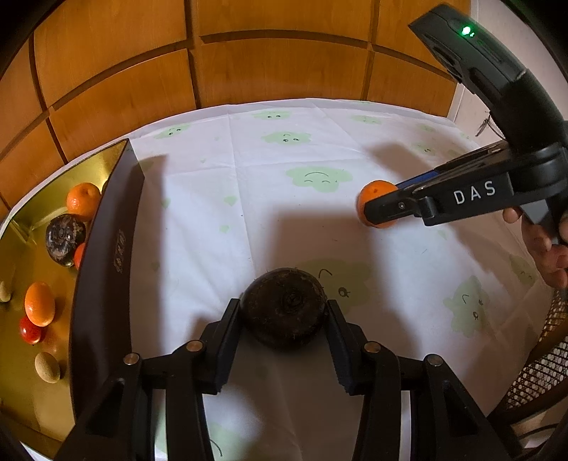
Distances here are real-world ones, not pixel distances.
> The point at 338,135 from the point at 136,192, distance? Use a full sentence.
A straight line from the point at 338,135 to the point at 136,192 would be 10.8 inches long.
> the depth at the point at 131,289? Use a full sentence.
Relative to the camera, the point at 131,289 sits at a depth of 5.1 inches.
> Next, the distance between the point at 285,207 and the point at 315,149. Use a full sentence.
The Euclidean distance from the point at 285,207 to the point at 315,149 measures 4.6 inches.
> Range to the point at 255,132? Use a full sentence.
By my estimate, the point at 255,132 is 11.0 inches from the camera.
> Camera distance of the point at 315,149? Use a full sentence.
The camera sees the point at 315,149 at a depth of 9.9 inches.
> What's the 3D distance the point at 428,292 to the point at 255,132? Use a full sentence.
Between the point at 428,292 and the point at 255,132, the distance is 11.2 inches.
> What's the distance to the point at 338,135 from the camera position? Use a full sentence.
The point at 338,135 sits 11.1 inches from the camera.
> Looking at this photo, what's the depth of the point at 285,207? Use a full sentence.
Looking through the camera, the point at 285,207 is about 7.2 inches away.
